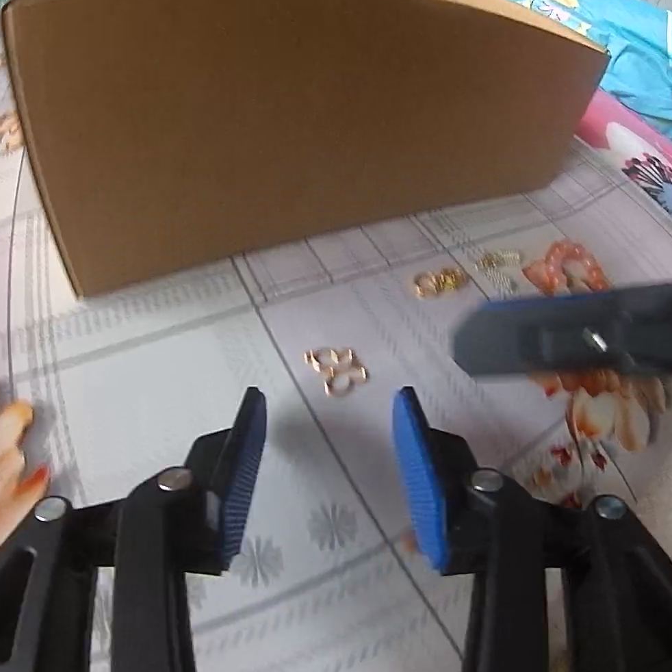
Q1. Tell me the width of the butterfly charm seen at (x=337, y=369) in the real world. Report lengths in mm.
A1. About 16 millimeters.

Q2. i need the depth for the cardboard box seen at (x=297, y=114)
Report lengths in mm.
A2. About 131 millimeters.

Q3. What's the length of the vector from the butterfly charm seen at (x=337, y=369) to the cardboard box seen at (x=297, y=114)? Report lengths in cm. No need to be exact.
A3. About 9 centimeters.

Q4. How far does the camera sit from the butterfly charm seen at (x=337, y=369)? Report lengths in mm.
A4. About 148 millimeters.

